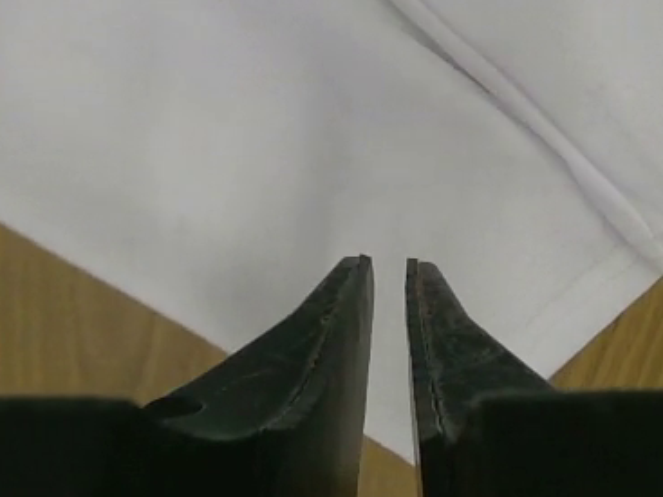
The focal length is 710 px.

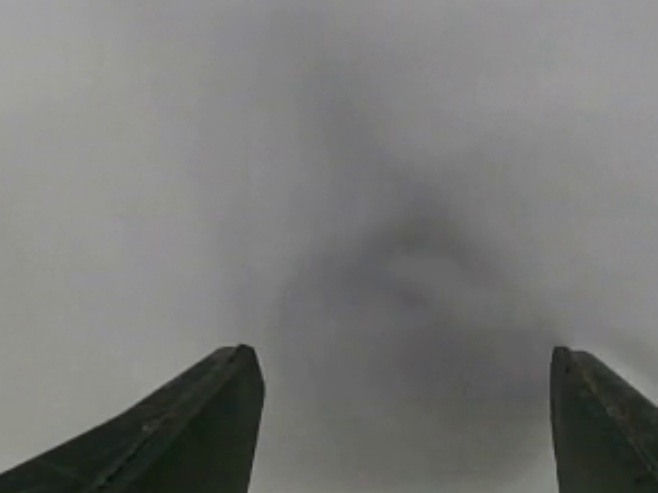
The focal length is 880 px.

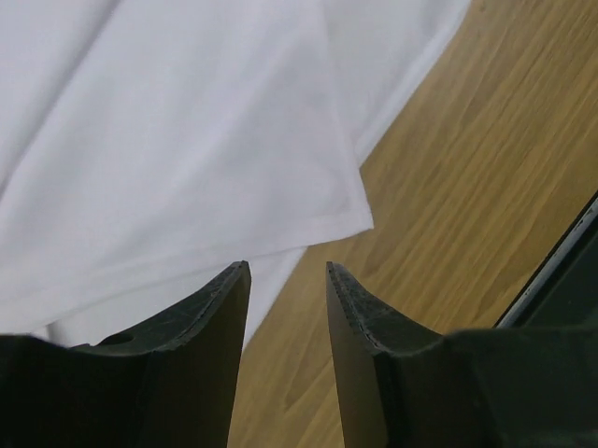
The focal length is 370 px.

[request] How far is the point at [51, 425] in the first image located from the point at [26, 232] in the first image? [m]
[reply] The distance is about 0.185 meters.
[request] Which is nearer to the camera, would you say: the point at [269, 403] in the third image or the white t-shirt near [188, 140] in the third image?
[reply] the white t-shirt near [188, 140] in the third image
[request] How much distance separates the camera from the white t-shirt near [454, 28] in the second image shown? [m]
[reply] Roughly 0.155 meters.
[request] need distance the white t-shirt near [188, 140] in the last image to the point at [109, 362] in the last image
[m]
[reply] I get 0.186 meters.
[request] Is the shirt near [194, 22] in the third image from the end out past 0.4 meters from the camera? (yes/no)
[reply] No.
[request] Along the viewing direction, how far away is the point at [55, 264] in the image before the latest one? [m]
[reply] Roughly 0.206 meters from the viewpoint.
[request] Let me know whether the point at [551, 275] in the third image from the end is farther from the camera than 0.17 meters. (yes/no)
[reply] Yes.
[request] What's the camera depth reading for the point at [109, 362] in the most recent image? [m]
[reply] Its depth is about 0.042 meters.
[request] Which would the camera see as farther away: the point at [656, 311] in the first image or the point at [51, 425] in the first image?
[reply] My answer is the point at [656, 311] in the first image.
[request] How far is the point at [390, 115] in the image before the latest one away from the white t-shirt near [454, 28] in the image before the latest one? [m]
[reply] About 0.020 meters apart.
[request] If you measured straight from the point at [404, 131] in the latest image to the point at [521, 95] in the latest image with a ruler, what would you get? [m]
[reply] Just about 0.075 meters.
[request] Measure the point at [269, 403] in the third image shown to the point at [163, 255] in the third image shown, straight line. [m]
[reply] approx 0.138 meters
